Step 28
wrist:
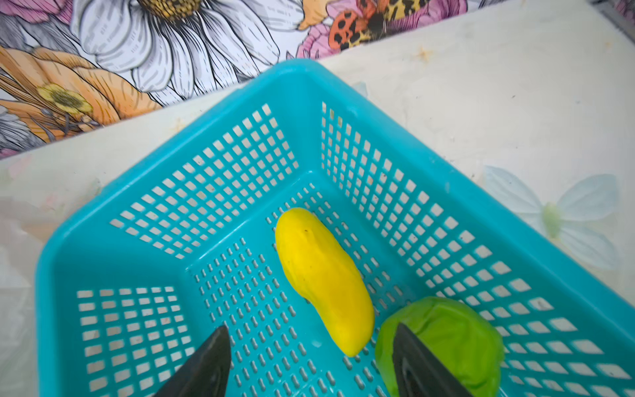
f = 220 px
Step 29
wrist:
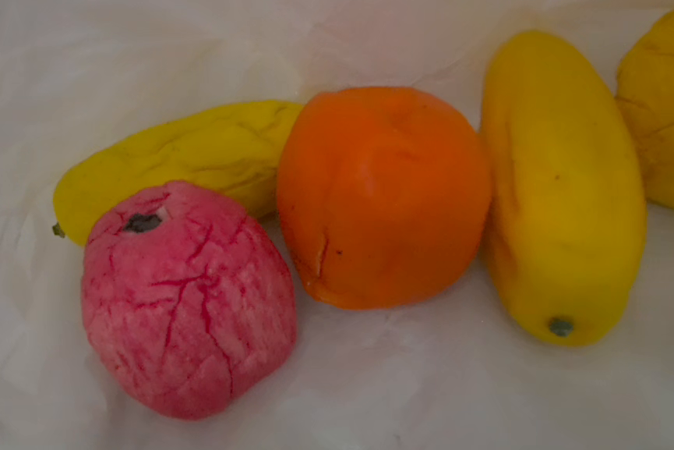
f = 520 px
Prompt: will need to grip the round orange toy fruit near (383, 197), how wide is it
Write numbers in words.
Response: seventy-one millimetres

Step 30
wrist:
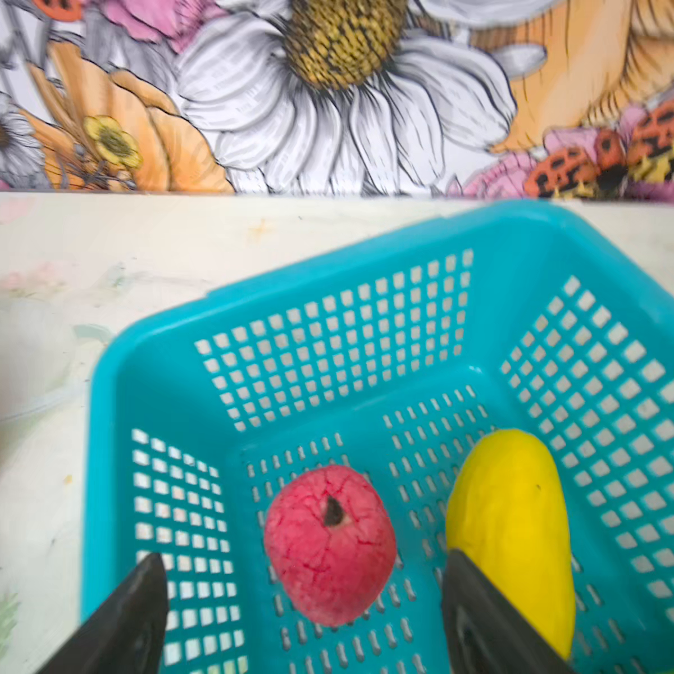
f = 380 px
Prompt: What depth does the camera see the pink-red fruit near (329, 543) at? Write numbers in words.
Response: one hundred sixty-seven millimetres

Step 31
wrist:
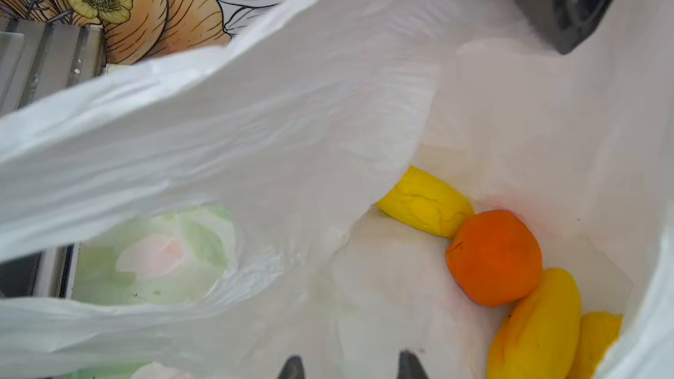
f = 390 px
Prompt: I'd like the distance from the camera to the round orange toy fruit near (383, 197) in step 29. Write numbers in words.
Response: one hundred sixty millimetres

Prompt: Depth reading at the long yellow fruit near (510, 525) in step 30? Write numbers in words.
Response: one hundred seventy-one millimetres

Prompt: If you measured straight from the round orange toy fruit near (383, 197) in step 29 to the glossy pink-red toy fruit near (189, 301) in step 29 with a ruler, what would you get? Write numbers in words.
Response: sixty-five millimetres

